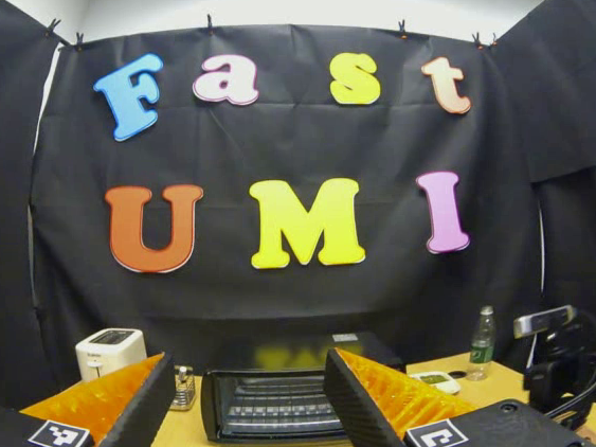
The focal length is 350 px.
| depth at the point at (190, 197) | 95.4 cm |
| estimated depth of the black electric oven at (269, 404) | 58.6 cm |
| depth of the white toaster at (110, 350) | 57.5 cm |
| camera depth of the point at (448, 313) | 98.7 cm |
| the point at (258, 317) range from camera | 92.4 cm |
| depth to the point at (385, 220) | 101.5 cm |
